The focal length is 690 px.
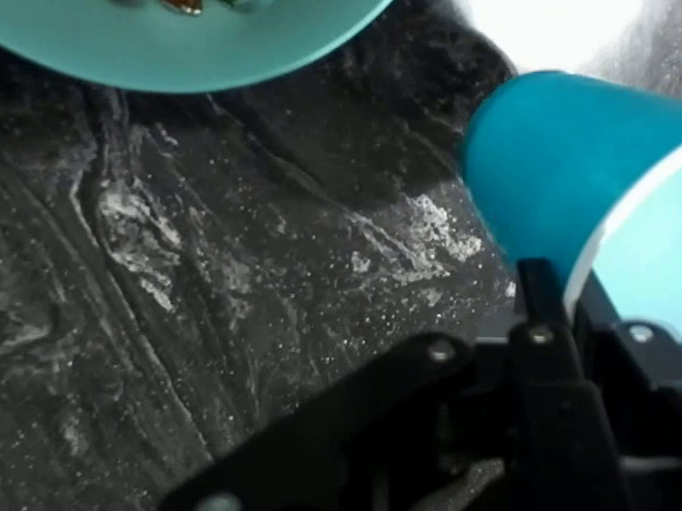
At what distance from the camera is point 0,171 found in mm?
288

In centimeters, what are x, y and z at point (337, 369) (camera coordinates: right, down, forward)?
(-0.1, 5.5, 34.0)

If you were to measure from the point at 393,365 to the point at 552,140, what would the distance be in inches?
3.58

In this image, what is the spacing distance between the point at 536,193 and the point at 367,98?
0.434ft

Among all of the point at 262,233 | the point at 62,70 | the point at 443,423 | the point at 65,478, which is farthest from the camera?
the point at 65,478

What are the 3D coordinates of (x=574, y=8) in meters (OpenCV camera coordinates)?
(0.098, -0.104, 0.280)

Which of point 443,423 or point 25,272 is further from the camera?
point 25,272

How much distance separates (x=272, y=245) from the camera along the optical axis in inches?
12.26

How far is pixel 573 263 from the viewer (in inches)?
5.81

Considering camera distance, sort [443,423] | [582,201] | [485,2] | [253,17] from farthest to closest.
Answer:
[485,2], [253,17], [582,201], [443,423]

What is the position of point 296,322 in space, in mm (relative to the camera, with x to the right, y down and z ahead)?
(-20, 31, 328)

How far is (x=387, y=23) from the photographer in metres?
0.276

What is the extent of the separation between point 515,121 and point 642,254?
6.1cm

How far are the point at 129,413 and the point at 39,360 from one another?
0.151 ft

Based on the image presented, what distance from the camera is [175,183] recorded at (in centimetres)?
29.6

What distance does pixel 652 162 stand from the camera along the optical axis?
140 mm

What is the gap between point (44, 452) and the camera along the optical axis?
343 mm

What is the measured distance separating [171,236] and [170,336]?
0.049 metres

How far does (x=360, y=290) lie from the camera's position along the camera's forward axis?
324 millimetres

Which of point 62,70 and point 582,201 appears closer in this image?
point 582,201

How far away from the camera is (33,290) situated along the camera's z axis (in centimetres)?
30.9

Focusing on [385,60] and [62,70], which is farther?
[385,60]

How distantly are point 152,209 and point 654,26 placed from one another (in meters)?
0.229
